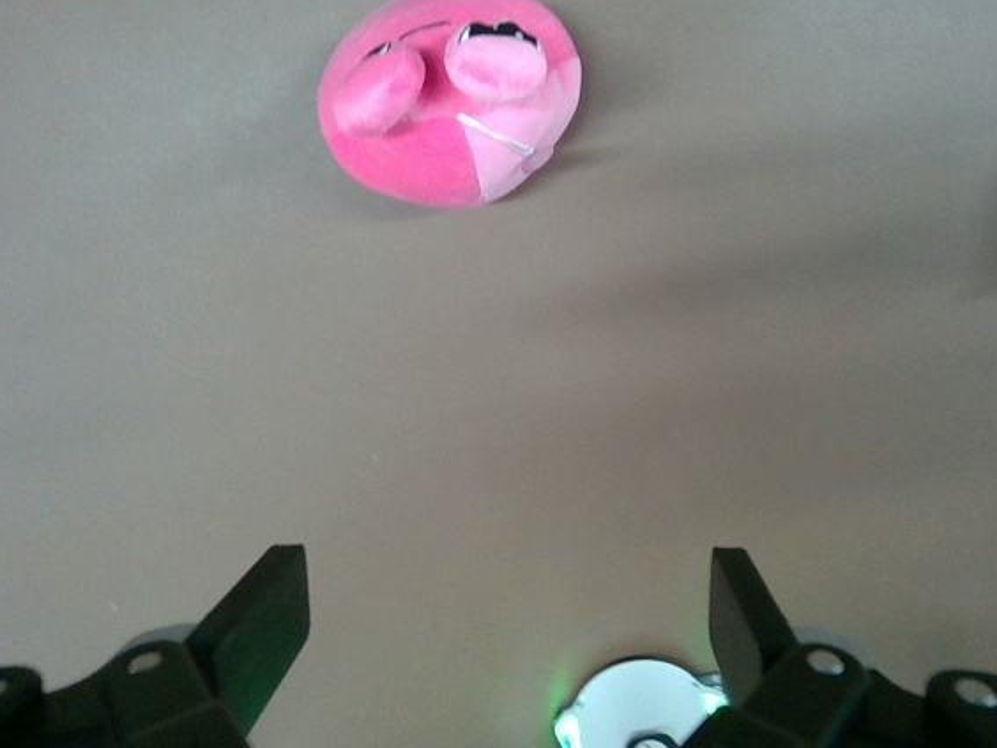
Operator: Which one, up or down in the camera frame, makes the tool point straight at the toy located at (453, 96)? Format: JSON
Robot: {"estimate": "up"}
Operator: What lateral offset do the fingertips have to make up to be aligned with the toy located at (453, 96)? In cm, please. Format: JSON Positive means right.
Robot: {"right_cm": -5}
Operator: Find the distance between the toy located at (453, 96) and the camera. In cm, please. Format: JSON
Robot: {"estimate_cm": 41}
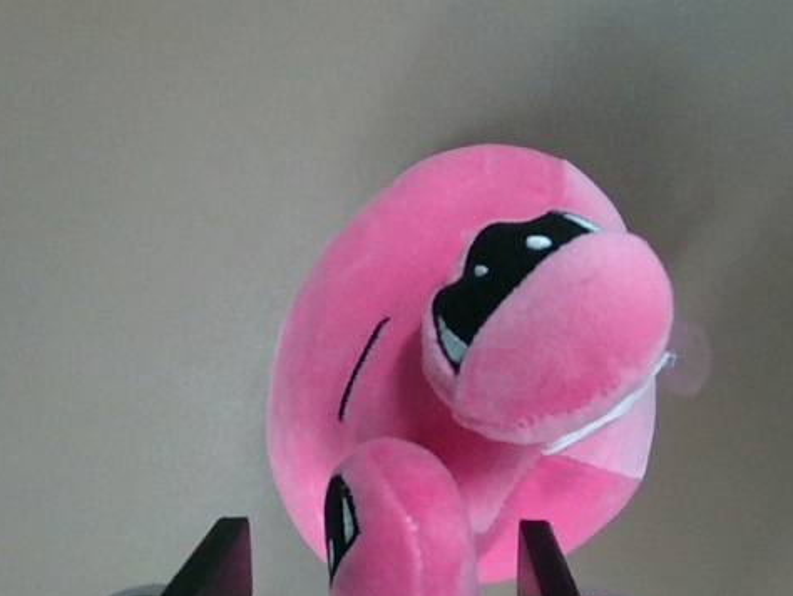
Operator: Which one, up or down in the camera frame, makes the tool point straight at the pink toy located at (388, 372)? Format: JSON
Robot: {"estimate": "up"}
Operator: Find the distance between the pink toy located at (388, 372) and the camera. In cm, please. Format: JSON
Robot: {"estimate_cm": 19}
